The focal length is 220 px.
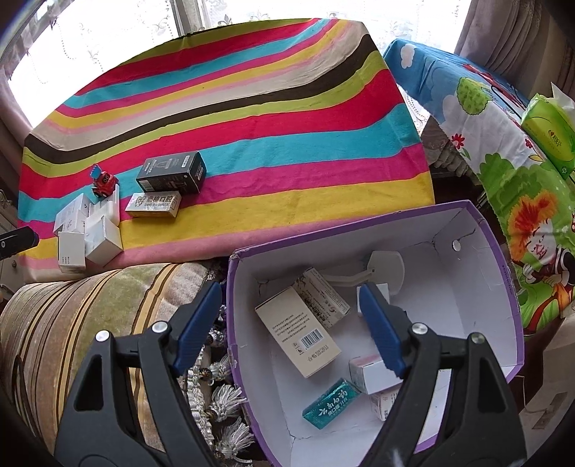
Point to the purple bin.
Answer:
(503, 273)

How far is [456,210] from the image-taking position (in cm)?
23.4

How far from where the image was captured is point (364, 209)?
23.3cm

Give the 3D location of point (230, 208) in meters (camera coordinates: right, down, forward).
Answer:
(-0.068, -0.016, 0.241)

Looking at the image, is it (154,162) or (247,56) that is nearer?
(154,162)

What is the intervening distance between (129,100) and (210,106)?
324mm

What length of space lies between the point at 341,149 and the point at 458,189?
1064 mm

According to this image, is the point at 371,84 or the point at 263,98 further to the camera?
the point at 263,98

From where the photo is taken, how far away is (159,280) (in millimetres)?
175

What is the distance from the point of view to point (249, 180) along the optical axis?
0.859 ft

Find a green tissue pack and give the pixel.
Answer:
(550, 133)

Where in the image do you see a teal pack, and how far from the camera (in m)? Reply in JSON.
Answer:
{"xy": [331, 402], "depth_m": 0.192}

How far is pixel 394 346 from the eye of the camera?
0.217 feet

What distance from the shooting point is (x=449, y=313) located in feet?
0.84

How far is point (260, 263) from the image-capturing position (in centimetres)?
23.4

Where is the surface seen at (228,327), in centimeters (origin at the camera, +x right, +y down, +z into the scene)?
(-5.3, 8.9, 16.7)

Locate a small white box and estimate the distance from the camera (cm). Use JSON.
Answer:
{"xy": [370, 374], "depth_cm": 17.8}

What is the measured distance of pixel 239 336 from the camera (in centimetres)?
17.8

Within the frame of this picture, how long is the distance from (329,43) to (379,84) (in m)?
0.19

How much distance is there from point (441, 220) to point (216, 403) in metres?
0.33

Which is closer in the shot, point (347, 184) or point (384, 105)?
point (347, 184)
